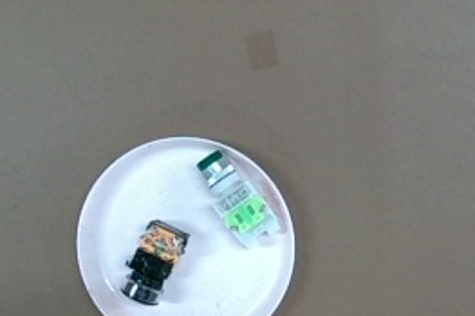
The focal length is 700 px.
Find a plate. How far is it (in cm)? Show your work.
Location: (226, 289)
Opposite edges: (78, 245), (295, 245)
Apparent size = 295 - 78 = 217 px
Real size ~ 18.5 cm
Depth = focal length * real size / apparent size = 700 * 18.5 / 217 = 59.7 cm
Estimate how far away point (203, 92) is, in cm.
58.9
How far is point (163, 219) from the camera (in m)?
0.602
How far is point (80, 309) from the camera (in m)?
0.614
